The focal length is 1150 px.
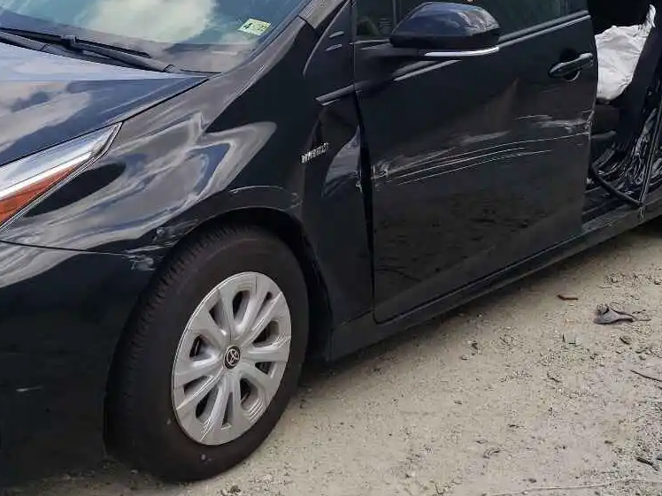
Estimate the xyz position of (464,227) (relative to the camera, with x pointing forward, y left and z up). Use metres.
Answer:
(3.94, -0.45, 0.07)

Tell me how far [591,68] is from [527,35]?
1.25 feet

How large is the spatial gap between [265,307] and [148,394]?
18.0 inches

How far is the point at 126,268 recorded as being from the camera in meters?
2.88

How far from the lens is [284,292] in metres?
3.33

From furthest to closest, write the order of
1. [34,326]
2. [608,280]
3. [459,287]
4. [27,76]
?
[608,280]
[459,287]
[27,76]
[34,326]

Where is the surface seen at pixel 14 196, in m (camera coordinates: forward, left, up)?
(2.80, 0.78, 0.13)

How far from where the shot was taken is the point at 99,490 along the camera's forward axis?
3293 millimetres

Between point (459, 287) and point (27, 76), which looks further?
point (459, 287)

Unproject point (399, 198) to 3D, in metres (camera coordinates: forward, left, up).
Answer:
(3.65, -0.22, 0.16)

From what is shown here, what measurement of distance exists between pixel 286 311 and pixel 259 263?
21cm

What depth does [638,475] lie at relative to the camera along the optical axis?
3.53m

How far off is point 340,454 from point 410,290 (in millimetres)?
598

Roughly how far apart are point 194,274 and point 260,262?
0.25 m

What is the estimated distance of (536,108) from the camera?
415 centimetres

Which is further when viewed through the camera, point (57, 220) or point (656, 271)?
point (656, 271)

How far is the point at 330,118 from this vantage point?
3415mm

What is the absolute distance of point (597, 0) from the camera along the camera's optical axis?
17.6 ft

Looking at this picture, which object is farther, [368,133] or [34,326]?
[368,133]

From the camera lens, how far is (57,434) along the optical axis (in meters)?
2.91

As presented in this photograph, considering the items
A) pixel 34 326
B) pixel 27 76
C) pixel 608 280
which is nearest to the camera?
pixel 34 326

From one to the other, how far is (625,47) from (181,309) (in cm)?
338

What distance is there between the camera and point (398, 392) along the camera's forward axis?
397cm
